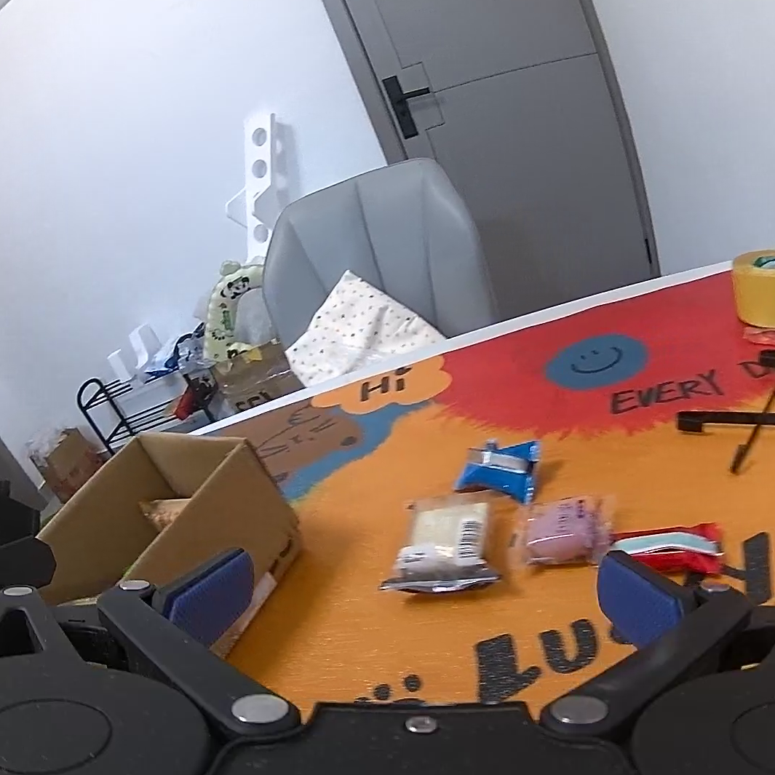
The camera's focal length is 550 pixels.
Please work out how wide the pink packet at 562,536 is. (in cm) 5.5 cm
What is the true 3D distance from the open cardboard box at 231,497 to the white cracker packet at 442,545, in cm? 13.9 cm
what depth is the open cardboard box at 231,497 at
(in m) 0.338 m
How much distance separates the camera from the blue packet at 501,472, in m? 0.367 m
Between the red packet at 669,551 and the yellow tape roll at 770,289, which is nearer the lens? The red packet
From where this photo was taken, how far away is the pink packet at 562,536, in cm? 29.6 cm
